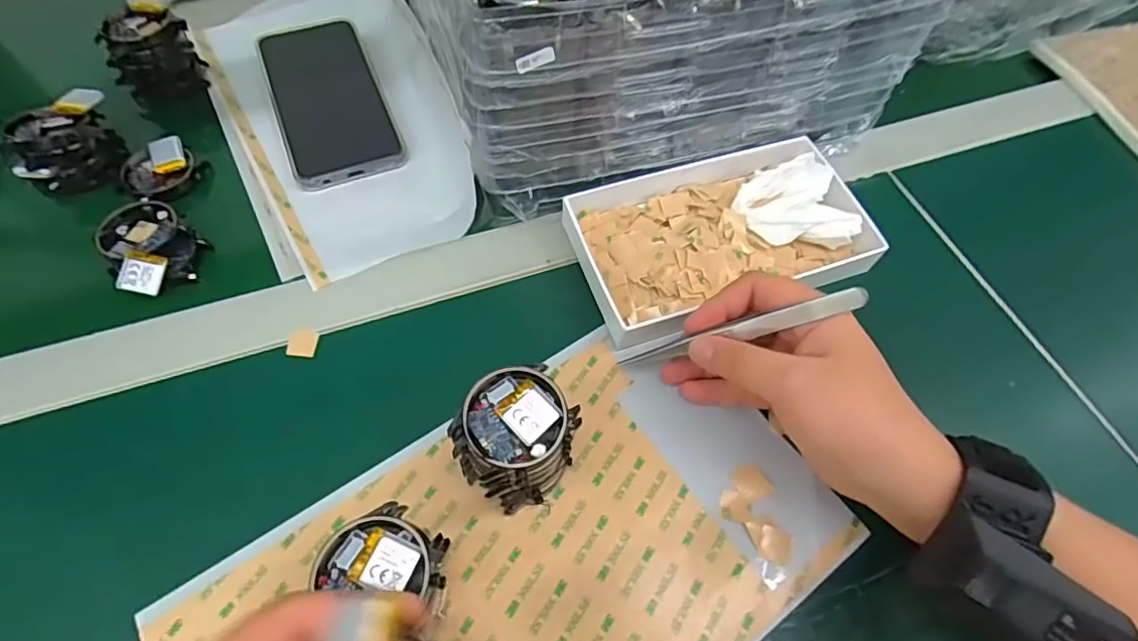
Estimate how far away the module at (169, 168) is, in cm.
38.4
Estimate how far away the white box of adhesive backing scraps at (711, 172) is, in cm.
35.4
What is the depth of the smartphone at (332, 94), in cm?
42.5
